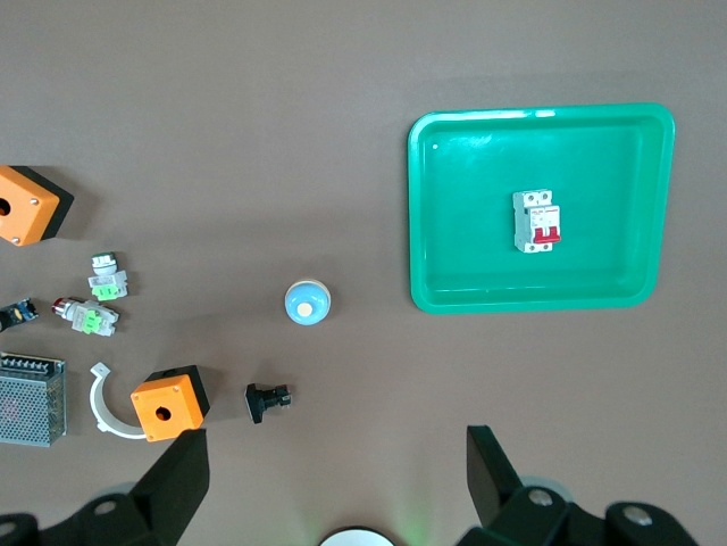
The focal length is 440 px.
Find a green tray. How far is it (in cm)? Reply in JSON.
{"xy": [602, 158], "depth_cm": 57.6}
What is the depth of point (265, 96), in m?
0.561
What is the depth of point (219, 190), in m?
0.591
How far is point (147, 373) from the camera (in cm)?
66.1
